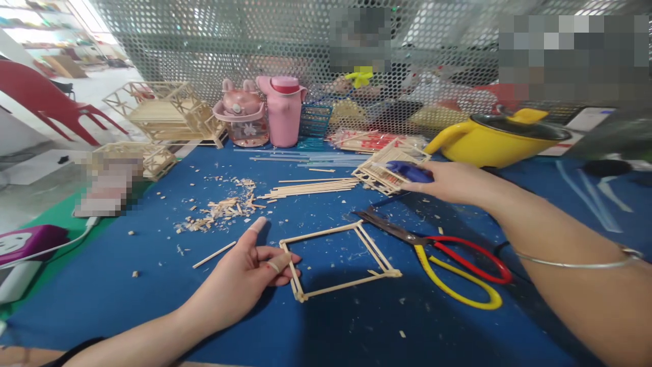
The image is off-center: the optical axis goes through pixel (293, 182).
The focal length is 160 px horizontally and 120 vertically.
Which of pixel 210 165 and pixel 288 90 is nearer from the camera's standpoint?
pixel 288 90

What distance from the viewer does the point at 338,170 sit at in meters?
0.388

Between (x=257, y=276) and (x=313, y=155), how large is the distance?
36.0 cm

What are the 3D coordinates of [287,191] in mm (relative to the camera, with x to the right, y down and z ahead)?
(-13, 25, 327)

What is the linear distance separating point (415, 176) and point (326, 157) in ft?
0.683

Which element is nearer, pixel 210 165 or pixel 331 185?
pixel 331 185

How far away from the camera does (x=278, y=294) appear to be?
20.1 cm

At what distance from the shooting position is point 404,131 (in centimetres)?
56.1

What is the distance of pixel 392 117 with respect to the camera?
529 millimetres

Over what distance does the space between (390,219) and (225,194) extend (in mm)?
322

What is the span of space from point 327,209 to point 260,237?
0.443 feet

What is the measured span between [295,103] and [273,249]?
0.379 m

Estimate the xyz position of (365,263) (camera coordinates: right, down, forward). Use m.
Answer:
(0.105, 0.156, 0.233)

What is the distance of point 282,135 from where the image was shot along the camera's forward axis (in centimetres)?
42.0

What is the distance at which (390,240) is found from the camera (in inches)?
10.29

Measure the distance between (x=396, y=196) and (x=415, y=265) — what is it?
0.163 m

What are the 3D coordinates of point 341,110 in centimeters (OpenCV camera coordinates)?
(15.4, -30.3, 51.4)

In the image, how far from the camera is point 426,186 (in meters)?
0.249

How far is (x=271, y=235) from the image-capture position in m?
0.260

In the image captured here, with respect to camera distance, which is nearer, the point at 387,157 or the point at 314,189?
the point at 314,189

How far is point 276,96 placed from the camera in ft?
1.096
